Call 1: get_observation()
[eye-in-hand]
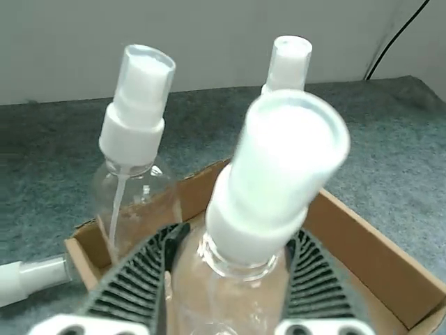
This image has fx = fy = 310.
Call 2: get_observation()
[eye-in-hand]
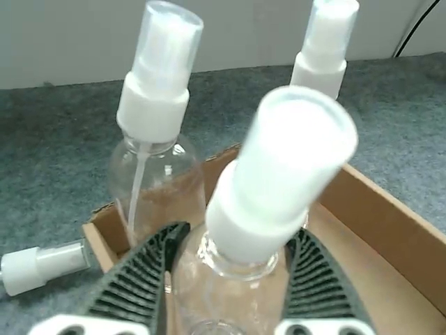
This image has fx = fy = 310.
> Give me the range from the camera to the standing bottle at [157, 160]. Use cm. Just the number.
12.3
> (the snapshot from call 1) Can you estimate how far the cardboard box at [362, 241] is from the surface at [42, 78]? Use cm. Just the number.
33.6
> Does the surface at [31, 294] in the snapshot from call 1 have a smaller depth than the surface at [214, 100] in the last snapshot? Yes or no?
yes
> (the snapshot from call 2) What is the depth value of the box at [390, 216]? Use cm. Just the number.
19.0
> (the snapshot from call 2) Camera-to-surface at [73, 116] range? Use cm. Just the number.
29.5
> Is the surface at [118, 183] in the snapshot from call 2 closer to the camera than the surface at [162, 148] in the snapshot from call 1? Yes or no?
yes
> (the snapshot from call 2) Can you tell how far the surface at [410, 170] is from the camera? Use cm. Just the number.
26.8
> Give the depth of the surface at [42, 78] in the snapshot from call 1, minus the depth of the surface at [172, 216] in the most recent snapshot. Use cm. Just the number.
18.5
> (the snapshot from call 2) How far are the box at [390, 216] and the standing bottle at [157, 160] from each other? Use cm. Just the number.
14.6
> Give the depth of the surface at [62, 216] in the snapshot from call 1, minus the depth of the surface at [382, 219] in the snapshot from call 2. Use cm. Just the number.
4.1
